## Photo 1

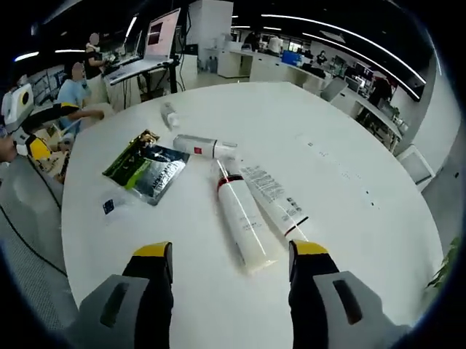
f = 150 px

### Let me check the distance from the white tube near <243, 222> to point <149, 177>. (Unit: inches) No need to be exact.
Approximately 7 inches.

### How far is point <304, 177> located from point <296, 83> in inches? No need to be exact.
I'd say 109 inches.

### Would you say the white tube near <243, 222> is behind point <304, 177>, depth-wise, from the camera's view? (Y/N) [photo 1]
N

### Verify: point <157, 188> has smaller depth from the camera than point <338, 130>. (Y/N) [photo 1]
Y

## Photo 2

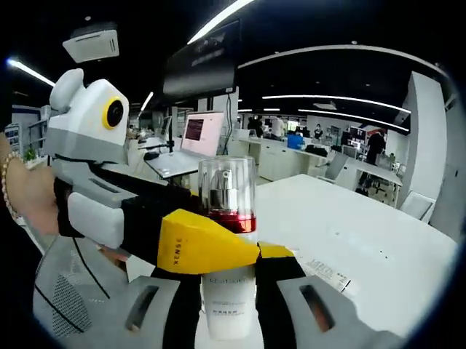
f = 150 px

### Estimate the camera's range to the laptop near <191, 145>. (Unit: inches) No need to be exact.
I'd say 33 inches.

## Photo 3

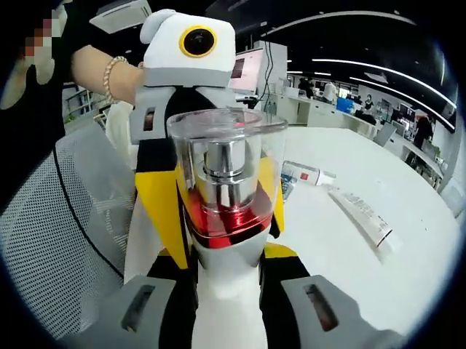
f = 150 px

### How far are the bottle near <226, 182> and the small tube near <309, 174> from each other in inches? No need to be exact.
My estimate is 11 inches.

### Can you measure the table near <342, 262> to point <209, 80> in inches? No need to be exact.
I get 10 inches.

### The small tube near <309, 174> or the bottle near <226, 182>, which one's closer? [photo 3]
The bottle is in front.

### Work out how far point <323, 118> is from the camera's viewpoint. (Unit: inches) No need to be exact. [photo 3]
That's 91 inches.

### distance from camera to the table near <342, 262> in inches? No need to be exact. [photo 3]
About 6 inches.

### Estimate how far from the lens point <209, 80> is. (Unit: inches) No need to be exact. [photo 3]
Roughly 5 inches.

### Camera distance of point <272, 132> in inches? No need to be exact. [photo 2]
It's about 199 inches away.

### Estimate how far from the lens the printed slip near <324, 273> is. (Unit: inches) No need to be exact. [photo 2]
Somewhere near 10 inches.

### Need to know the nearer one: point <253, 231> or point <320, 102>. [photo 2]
Point <253, 231> is in front.

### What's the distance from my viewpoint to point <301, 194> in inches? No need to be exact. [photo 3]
I'd say 11 inches.

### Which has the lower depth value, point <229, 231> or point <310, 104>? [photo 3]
Should be point <229, 231>.

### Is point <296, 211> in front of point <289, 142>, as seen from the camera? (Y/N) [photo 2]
Y

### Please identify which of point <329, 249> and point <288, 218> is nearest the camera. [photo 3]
The closer one is point <329, 249>.

